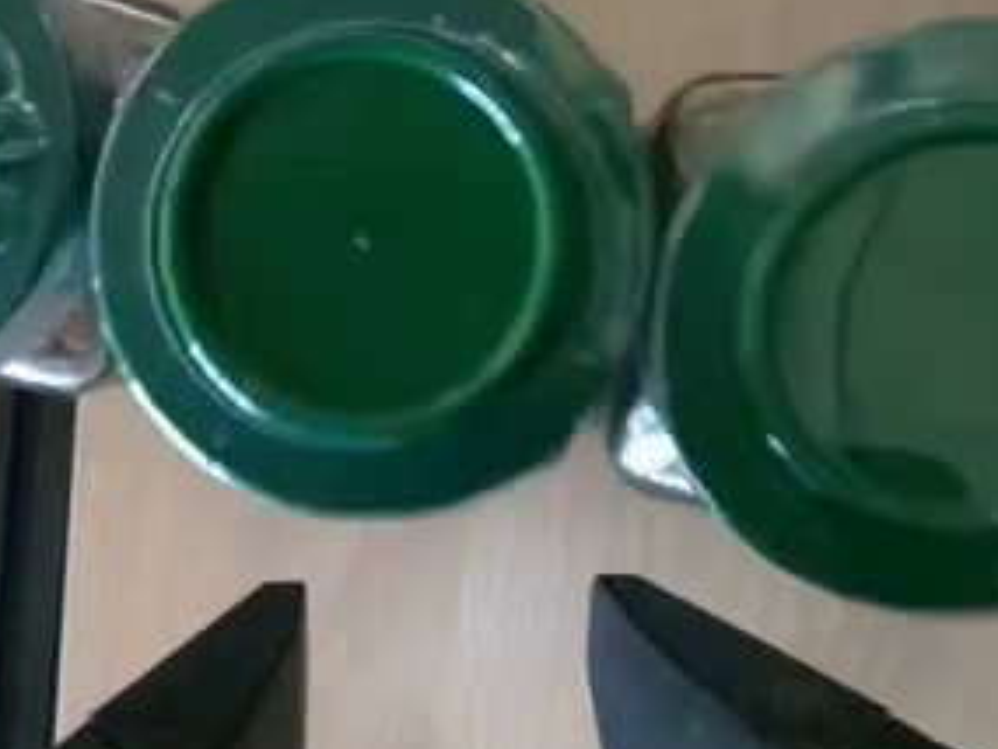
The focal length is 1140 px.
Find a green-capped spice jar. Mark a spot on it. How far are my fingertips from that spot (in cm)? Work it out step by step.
Where the fingertips would meet: at (459, 627), depth ≈ 11.0 cm
Green-capped spice jar: at (964, 327), depth ≈ 7.8 cm
Forward = object depth - fingertip depth = 7.8 - 11.0 = -3.2 cm
Right of the fingertips ≈ 3.2 cm
Down from the fingertips ≈ -2.6 cm
Distance = √(forward² + right² + down²) = √((-3.2)² + 3.2² + (-2.6)²) = 5.2 cm
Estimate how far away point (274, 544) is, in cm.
20.0
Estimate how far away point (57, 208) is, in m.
0.09
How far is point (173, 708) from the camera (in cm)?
7.6
